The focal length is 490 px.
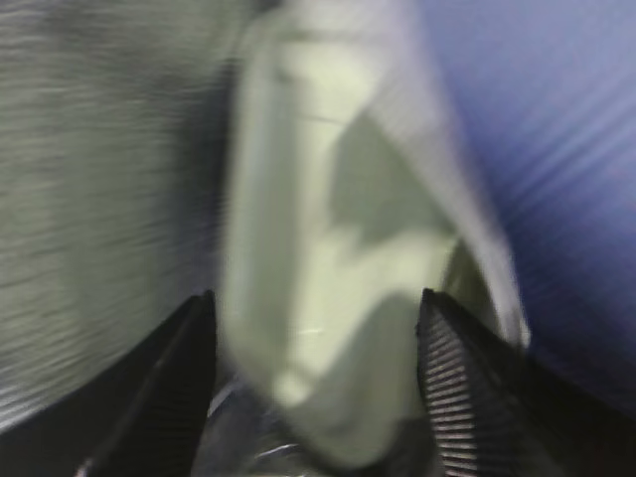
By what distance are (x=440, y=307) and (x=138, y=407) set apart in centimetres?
6.3

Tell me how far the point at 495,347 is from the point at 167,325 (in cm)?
6.4

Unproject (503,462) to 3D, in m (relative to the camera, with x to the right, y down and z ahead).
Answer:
(0.027, 0.036, 0.073)

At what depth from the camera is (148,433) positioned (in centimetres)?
7.5

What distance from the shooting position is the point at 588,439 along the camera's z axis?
6.3 cm

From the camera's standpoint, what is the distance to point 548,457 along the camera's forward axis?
60mm

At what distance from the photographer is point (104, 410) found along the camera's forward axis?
0.232 feet

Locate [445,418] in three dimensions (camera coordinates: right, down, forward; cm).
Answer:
(2.6, 4.1, 10.2)

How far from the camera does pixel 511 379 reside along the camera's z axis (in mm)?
80

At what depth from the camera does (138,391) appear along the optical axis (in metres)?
0.08

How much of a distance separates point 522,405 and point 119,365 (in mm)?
64

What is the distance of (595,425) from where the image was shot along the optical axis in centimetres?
6.7

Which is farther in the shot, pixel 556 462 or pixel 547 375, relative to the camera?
pixel 547 375

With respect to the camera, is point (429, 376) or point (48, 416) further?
point (429, 376)

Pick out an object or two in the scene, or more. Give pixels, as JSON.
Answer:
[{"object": "pale green lunch box", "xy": [338, 258]}]

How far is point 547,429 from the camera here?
66 millimetres

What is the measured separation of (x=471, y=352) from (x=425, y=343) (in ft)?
0.08

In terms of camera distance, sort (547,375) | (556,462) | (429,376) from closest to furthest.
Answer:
1. (556,462)
2. (547,375)
3. (429,376)
